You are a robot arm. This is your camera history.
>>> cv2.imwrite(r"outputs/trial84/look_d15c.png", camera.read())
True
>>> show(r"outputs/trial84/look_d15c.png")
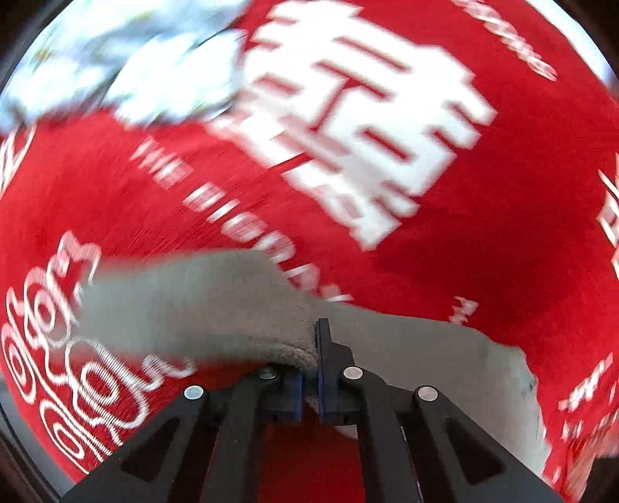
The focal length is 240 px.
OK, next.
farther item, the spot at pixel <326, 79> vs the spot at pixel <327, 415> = The spot at pixel <326, 79>
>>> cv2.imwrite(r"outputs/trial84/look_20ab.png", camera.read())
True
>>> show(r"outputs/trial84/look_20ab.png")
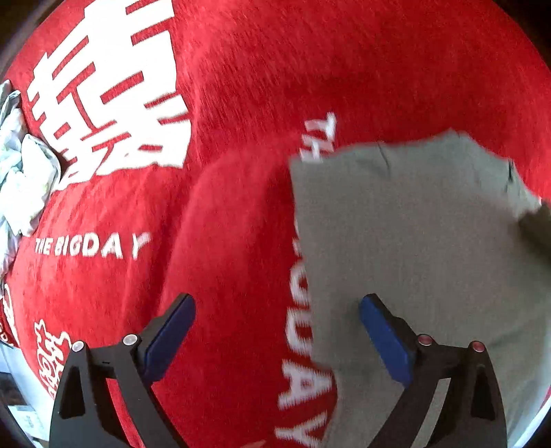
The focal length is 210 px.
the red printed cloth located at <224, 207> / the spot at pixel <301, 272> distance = 9.3 centimeters
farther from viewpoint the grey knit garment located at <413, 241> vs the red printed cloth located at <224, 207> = The red printed cloth
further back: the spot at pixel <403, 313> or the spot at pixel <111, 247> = The spot at pixel <111, 247>
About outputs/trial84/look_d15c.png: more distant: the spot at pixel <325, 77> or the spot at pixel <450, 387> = The spot at pixel <325, 77>
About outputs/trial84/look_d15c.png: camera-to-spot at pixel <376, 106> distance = 25.4 centimeters
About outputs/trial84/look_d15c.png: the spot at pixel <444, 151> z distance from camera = 25.2 centimeters
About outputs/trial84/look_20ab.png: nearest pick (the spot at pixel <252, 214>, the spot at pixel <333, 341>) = The spot at pixel <333, 341>
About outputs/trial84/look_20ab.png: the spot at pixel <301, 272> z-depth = 14.3 centimeters
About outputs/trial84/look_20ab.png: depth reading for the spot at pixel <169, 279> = 17.2 centimeters
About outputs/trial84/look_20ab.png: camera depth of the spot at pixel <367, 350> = 10.7 centimeters
